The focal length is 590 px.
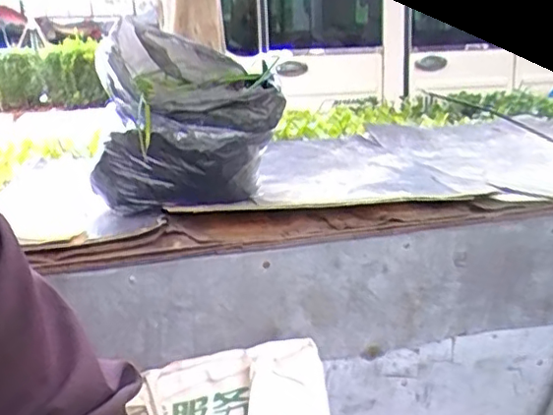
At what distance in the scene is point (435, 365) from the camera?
101.0 cm

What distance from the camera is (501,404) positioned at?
1.074m

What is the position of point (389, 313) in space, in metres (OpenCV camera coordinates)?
(0.183, 0.172, 0.955)

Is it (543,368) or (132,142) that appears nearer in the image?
(132,142)

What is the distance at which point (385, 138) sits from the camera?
62.80 inches

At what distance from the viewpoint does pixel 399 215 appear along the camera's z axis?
93.3 cm

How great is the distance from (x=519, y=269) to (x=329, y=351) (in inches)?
14.29

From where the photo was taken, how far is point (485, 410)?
3.517 ft

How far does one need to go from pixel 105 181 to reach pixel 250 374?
0.386 meters

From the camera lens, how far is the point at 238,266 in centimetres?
85.6

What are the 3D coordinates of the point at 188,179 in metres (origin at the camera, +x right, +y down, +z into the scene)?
(-0.139, -0.044, 0.928)

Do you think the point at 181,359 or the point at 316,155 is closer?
the point at 181,359

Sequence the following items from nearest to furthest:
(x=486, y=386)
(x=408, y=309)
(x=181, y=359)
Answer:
(x=181, y=359) < (x=408, y=309) < (x=486, y=386)

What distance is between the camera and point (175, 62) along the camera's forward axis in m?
1.018

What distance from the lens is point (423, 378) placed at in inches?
39.68

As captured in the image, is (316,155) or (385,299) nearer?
(385,299)

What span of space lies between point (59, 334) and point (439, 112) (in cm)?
247.5

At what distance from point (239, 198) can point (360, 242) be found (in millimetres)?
245

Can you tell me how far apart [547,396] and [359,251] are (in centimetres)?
49.8

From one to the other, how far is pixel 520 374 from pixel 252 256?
569 millimetres

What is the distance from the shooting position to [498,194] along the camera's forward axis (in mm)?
1045

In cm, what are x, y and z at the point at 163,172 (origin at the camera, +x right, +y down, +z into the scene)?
(-17.4, -5.4, 90.7)

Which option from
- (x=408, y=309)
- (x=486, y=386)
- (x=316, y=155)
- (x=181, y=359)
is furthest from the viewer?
(x=316, y=155)
